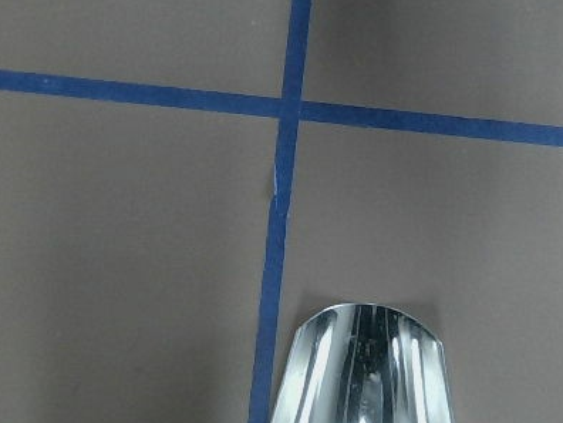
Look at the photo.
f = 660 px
> So how far away from us is the spot at (219, 210) in this picture (inches)? Round it.
13 inches
> From the camera, how far is the spot at (74, 164) (inches)? Round it.
13 inches
> The spot at (349, 361) to the spot at (34, 318), how far (inches)? Round it.
6 inches
> What is the depth value of the spot at (542, 318) (inches)? Round it.
13 inches
